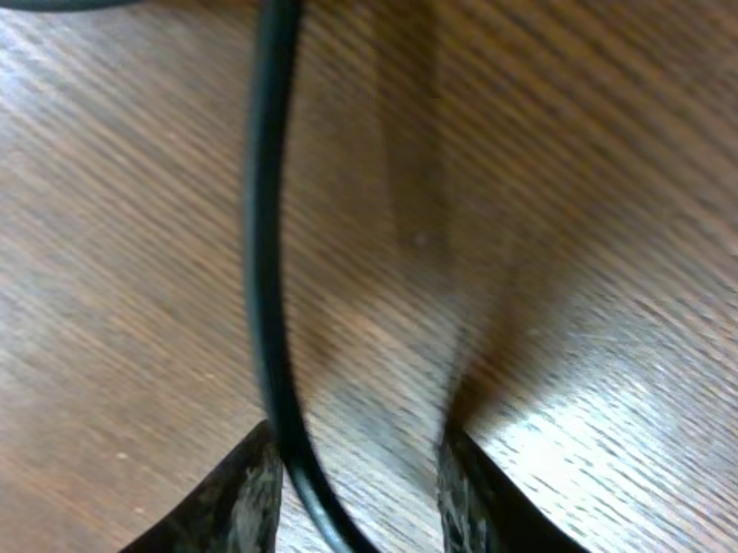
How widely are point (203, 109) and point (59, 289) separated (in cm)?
5.2

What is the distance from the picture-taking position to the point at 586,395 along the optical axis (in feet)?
0.292

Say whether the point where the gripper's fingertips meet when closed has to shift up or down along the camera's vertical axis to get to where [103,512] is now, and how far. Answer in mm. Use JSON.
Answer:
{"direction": "down", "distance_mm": 28}

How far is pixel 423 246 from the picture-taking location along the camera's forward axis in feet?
0.274

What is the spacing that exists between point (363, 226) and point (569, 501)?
2.70 inches

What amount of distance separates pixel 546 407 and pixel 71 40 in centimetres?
10.4

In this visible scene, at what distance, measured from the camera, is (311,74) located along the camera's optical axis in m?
0.076

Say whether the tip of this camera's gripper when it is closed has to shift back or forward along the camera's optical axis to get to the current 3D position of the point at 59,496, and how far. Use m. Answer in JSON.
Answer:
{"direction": "forward", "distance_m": 0.036}

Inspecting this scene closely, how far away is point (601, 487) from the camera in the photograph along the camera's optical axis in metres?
0.096

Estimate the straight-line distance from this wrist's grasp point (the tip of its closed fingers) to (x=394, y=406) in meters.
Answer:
0.011

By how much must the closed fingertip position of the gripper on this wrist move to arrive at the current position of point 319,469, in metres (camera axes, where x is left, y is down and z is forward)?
(0.009, 0.006, 0.010)

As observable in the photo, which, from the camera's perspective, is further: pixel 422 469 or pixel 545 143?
pixel 422 469

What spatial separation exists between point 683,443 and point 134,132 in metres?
0.111

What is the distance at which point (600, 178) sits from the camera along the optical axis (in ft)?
0.244

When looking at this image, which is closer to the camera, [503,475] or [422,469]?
[503,475]

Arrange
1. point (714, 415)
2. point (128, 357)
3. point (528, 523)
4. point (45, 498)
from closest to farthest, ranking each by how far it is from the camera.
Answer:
1. point (528, 523)
2. point (714, 415)
3. point (128, 357)
4. point (45, 498)

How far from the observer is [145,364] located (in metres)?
0.106

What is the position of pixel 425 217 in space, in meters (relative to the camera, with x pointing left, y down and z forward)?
(-0.009, -0.010, 0.082)

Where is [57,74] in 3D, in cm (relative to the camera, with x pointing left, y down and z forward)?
(5.3, -3.5, 8.4)

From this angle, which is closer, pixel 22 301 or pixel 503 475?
pixel 503 475

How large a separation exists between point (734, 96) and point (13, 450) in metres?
0.168

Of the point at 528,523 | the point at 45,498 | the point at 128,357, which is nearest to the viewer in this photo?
the point at 528,523

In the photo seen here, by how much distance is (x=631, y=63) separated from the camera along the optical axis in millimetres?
68

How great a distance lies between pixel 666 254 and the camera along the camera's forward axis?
3.02 inches

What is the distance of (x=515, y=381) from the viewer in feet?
0.297

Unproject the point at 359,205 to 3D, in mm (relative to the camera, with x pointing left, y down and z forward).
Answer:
(2, -12, 83)
